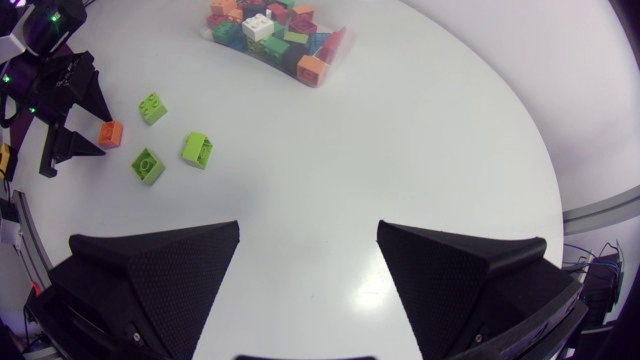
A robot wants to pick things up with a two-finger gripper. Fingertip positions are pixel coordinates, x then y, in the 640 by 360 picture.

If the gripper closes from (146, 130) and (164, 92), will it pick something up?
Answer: Yes

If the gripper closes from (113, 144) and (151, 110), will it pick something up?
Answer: No

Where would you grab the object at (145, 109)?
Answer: [[139, 123], [168, 97]]

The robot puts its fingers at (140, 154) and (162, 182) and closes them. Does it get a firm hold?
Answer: Yes

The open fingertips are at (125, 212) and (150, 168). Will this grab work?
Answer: No

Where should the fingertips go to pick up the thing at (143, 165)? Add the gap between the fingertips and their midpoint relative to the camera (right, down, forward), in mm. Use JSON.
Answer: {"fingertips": [[142, 190], [165, 150]], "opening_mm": 58, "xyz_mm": [-191, 2, 228]}

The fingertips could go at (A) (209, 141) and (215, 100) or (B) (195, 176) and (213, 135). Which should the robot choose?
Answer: B

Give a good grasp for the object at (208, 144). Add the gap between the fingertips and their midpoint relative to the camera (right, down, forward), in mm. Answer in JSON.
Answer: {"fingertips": [[182, 149], [216, 158]], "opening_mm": 47, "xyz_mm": [-130, -17, 240]}

